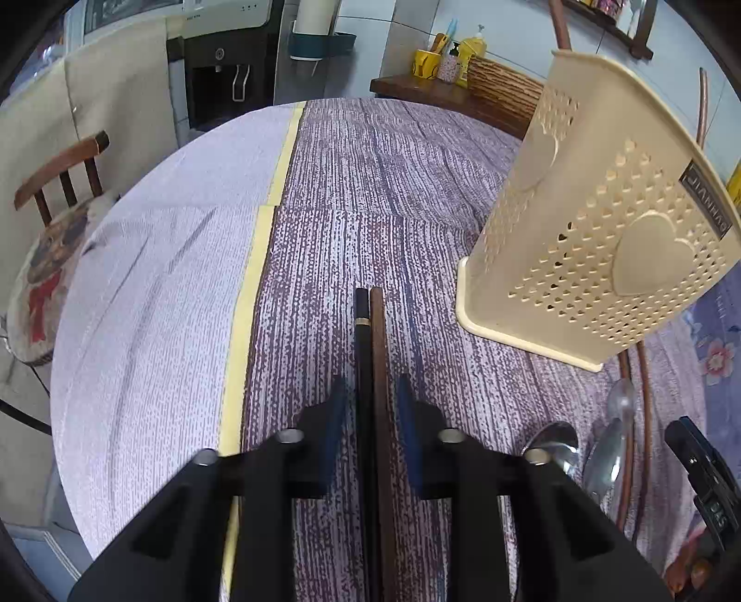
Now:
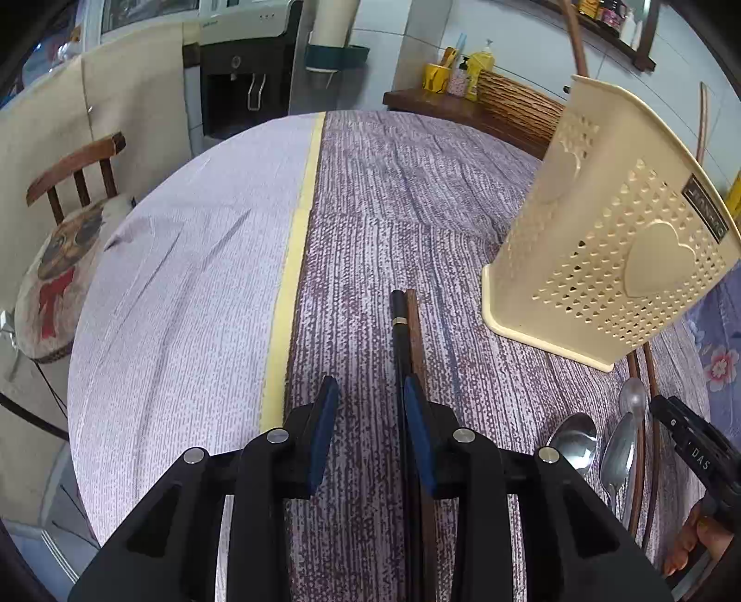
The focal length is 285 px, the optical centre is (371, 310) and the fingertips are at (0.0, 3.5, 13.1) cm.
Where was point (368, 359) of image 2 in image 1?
[327, 362]
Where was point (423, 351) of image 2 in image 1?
[387, 353]
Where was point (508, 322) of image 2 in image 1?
[484, 321]
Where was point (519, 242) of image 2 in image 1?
[494, 235]
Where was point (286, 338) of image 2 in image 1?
[245, 342]
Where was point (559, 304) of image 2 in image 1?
[539, 302]
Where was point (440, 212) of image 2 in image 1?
[417, 201]
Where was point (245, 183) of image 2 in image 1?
[216, 179]
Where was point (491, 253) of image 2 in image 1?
[470, 245]
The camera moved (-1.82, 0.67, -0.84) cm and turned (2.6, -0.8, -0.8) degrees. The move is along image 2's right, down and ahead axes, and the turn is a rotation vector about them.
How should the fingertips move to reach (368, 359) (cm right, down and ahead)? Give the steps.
Same point in image 1: (327, 362)
Lens distortion: small
Corrected for the turn = (327, 362) rotated by (-2.6, 0.8, 0.8) degrees = (330, 375)
Disparity in x = 330 − 368 = -38 px
Pixels from centre = 330 − 371 = -41 px
Depth = (focal length × move right − pixels from centre × move ahead) ÷ disparity = (285 × (-1.82) − (-41) × (-0.84)) ÷ (-38) = (-518.7 − 34.44) ÷ (-38) = -553.14 ÷ (-38) = 14.6 cm
Right of the camera = (x − centre x) × depth ÷ focal length = (368 − 371) × 14.6 ÷ 285 = -0.2 cm
Down from the camera = (y − centre y) × depth ÷ focal length = (359 − 310) × 14.6 ÷ 285 = 2.5 cm
From the fingertips = (right, down, depth) − fingertips = (-0.2, 2.5, 14.6) − (0.0, 3.5, 13.1) = (-0.2, -1.0, 1.5) cm
Between the fingers? no
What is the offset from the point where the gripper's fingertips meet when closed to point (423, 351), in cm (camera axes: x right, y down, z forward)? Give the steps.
Same point in image 1: (387, 353)
Lens distortion: small
Corrected for the turn = (387, 353) rotated by (-2.6, 0.8, 0.8) degrees = (390, 367)
Disparity in x = 390 − 423 = -33 px
Pixels from centre = 390 − 371 = 19 px
Depth = (focal length × move right − pixels from centre × move ahead) ÷ disparity = (285 × (-1.82) − 19 × (-0.84)) ÷ (-33) = (-518.7 − (-15.96)) ÷ (-33) = -502.74 ÷ (-33) = 15.2 cm
Right of the camera = (x − centre x) × depth ÷ focal length = (423 − 371) × 15.2 ÷ 285 = 2.8 cm
Down from the camera = (y − centre y) × depth ÷ focal length = (351 − 310) × 15.2 ÷ 285 = 2.2 cm
From the fingertips = (right, down, depth) − fingertips = (2.8, 2.2, 15.2) − (0.0, 3.5, 13.1) = (2.8, -1.3, 2.1) cm
Between the fingers? no
